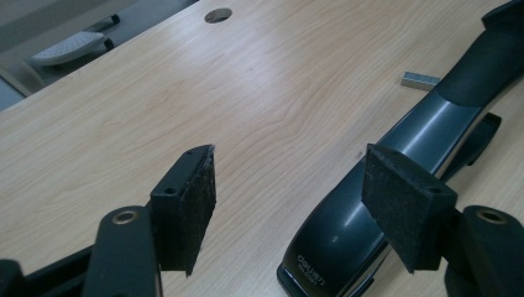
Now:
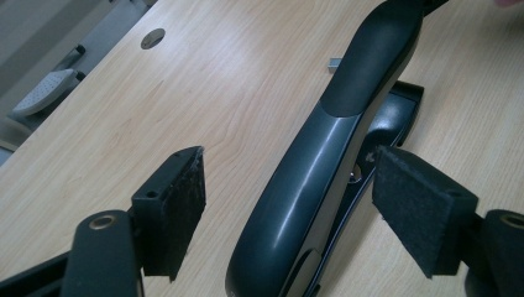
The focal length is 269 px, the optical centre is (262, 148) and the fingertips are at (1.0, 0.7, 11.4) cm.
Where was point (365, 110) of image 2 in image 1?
[485, 105]
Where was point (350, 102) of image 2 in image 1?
[472, 94]
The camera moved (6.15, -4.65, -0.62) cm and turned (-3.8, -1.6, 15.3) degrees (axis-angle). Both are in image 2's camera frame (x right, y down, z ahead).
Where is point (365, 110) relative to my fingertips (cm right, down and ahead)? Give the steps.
Match in image 1: (485, 105)
Lens distortion: small
With the camera's turn undone = (485, 105) rotated by (3.8, 1.6, -15.3) degrees = (480, 24)
Parallax in x = 480 - 365 = 115 px
Pixels from centre = 480 - 262 = 218 px
Depth = (focal length * move right - pixels from centre * move ahead) / parallax = (269 * 6.15 - 218 * (-0.62)) / 115 = (1654.35 - (-135.16)) / 115 = 1789.51 / 115 = 15.6 cm
Right of the camera = (x - centre x) * depth / focal length = (365 - 262) * 15.6 / 269 = 6.0 cm
Down from the camera = (y - centre y) * depth / focal length = (110 - 148) * 15.6 / 269 = -2.2 cm
From the fingertips = (right, down, depth) - fingertips = (6.0, -2.2, 15.6) - (1.0, 0.7, 11.4) = (5.0, -2.9, 4.2) cm
Between the fingers? no
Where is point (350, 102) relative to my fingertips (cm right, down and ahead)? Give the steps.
Match in image 1: (472, 94)
Lens distortion: small
With the camera's turn undone = (472, 94) rotated by (3.8, 1.6, -15.3) degrees = (464, 17)
Parallax in x = 464 - 350 = 114 px
Pixels from centre = 464 - 262 = 202 px
Depth = (focal length * move right - pixels from centre * move ahead) / parallax = (269 * 6.15 - 202 * (-0.62)) / 114 = (1654.35 - (-125.24)) / 114 = 1779.59 / 114 = 15.6 cm
Right of the camera = (x - centre x) * depth / focal length = (350 - 262) * 15.6 / 269 = 5.1 cm
Down from the camera = (y - centre y) * depth / focal length = (102 - 148) * 15.6 / 269 = -2.7 cm
From the fingertips = (right, down, depth) - fingertips = (5.1, -2.7, 15.6) - (1.0, 0.7, 11.4) = (4.1, -3.4, 4.2) cm
Between the fingers? no
